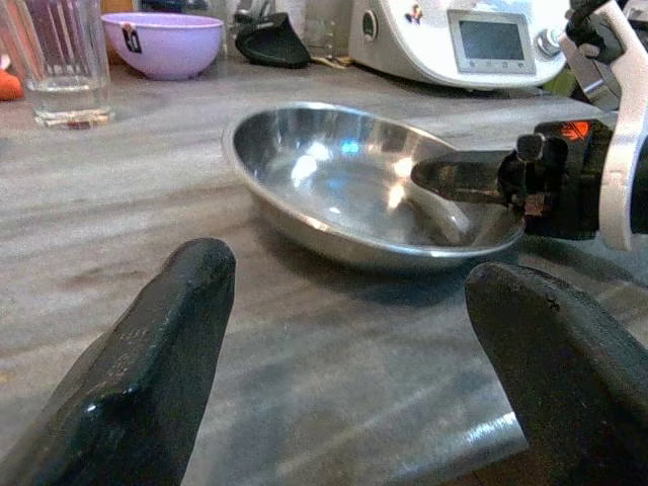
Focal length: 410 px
Prompt: how far is it the surface at (x=390, y=64) to the plate located at (x=345, y=183)
In inches, please. Answer in JSON.
Response: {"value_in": 14}

Prompt: In terms of distance to the camera, which is greater: the plate located at (x=345, y=183) or the surface at (x=479, y=163)? Answer in JSON.
Response: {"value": "plate located at (x=345, y=183)"}

Prompt: The surface at (x=595, y=181) nearer to the lens than the surface at (x=351, y=463)? Answer in JSON.
Response: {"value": false}

Prompt: Range to the surface at (x=113, y=208) in inches? Answer in JSON.
Response: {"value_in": 9}

Prompt: What is the distance between the surface at (x=351, y=463) and the surface at (x=179, y=280), measured point to point in inches? Answer in JSON.
Response: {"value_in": 3}

